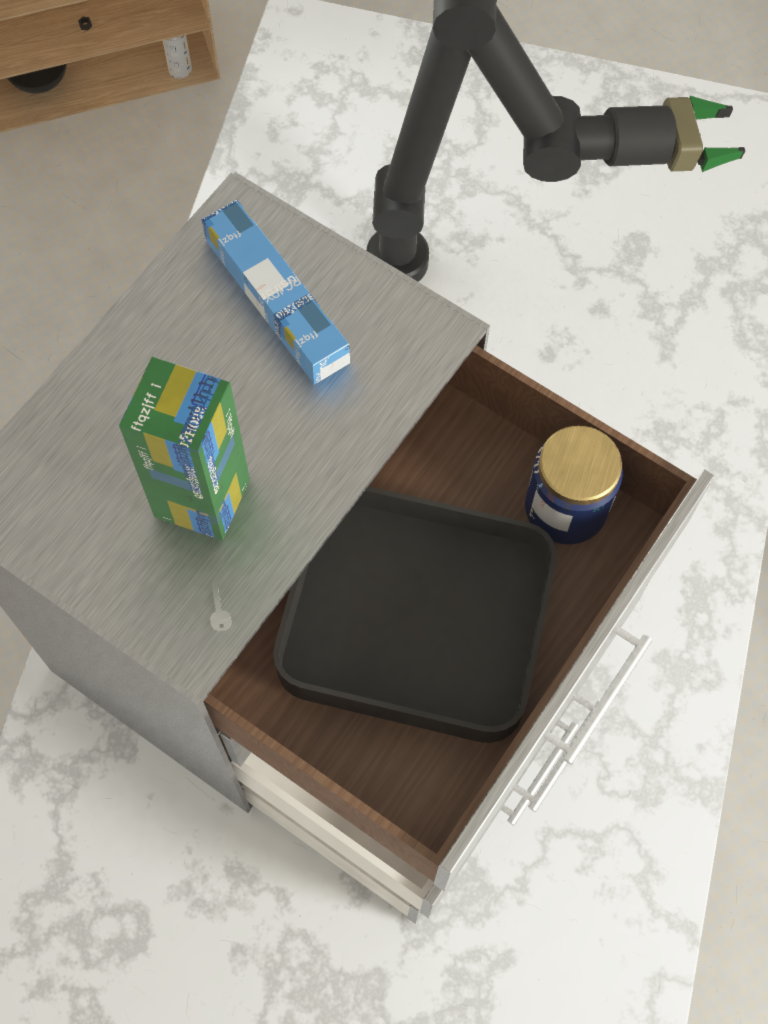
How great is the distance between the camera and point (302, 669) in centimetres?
139.2

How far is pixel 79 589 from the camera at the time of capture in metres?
1.29

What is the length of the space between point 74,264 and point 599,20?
1353mm

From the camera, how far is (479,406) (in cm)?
150.8

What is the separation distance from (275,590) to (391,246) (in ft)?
2.67

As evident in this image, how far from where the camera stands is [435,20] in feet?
5.00

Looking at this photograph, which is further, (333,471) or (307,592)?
(307,592)

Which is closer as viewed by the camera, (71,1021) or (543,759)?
(71,1021)

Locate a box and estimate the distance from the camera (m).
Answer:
(187,447), 1.126 m

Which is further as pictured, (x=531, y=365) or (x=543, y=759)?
(x=531, y=365)

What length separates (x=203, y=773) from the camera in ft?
5.53

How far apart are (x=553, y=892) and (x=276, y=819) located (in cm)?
35.1

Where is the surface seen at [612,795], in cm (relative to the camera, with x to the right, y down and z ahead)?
(28.7, 35.6, 175.5)

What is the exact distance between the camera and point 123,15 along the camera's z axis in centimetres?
306.0

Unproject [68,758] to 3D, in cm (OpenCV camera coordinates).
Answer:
(-39.9, 31.2, 176.8)

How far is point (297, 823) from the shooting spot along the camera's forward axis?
1633 millimetres

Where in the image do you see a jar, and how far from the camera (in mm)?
(574, 484), 1347 mm

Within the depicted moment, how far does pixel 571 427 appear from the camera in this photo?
1370 mm

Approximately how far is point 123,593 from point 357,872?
536 mm
